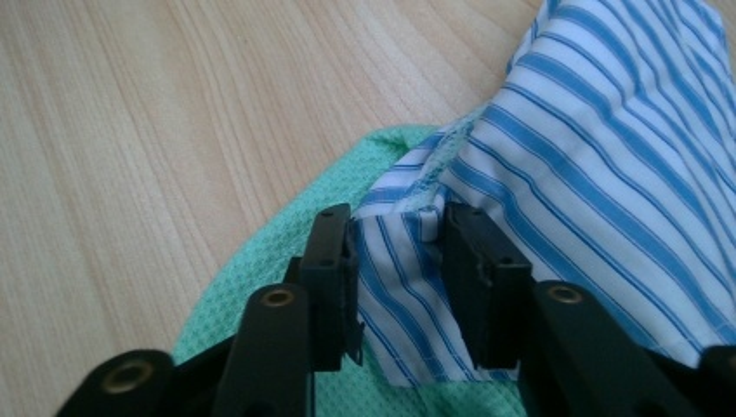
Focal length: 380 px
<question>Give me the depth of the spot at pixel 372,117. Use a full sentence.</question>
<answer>The spot at pixel 372,117 has a depth from the camera of 0.125m.</answer>
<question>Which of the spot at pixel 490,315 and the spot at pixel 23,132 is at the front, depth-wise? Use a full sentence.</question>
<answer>The spot at pixel 490,315 and the spot at pixel 23,132 differ in depth, and the closer of them is the spot at pixel 490,315.</answer>
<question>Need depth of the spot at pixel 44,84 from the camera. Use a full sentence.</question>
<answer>Along the camera's viewing axis, the spot at pixel 44,84 is 0.122m out.</answer>
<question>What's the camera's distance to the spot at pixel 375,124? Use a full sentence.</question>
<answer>The distance from the camera to the spot at pixel 375,124 is 0.125m.</answer>
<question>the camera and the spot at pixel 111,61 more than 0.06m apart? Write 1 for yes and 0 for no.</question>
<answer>1</answer>
